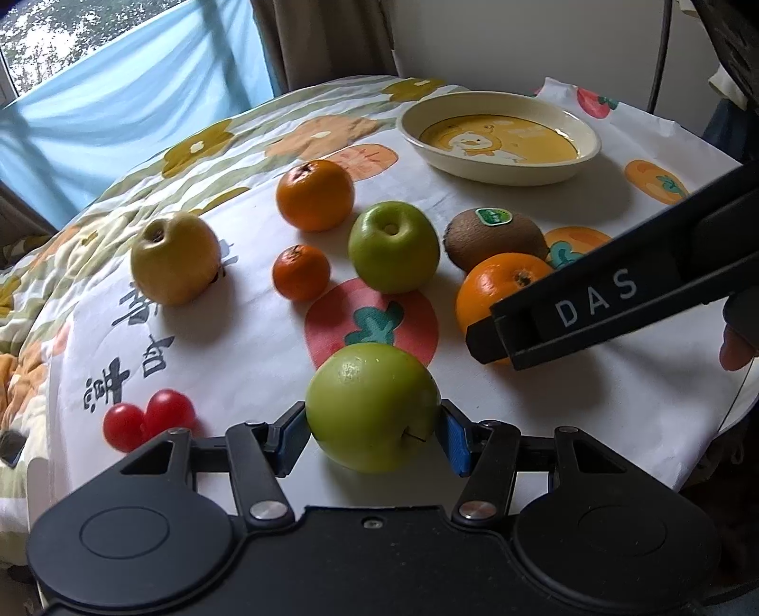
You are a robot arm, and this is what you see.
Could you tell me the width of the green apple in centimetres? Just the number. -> 4.9
